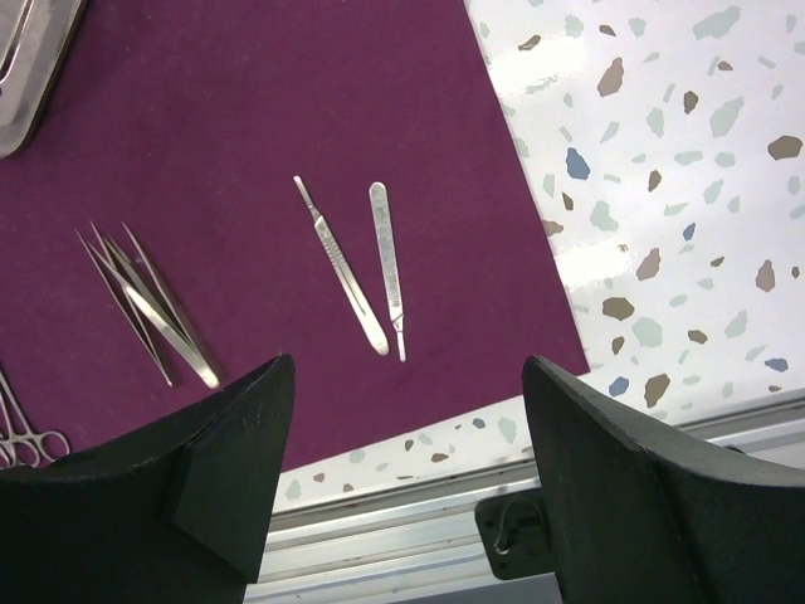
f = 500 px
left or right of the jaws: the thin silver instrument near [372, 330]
left
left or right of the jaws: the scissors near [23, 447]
left
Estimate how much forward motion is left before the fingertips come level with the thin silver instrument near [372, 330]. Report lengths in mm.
That'd be 132 millimetres.
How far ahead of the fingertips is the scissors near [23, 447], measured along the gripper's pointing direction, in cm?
Approximately 9.0 centimetres.
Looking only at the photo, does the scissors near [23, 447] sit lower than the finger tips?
Yes.
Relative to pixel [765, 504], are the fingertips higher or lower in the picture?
In the picture, the fingertips appear higher than pixel [765, 504].
